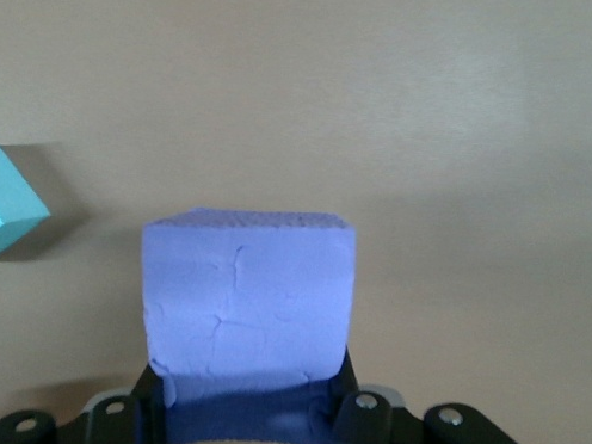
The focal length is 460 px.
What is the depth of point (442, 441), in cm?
10.1
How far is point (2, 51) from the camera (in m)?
0.318
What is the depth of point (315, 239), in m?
0.120
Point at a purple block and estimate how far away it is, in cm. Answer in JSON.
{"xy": [247, 290], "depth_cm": 12.2}
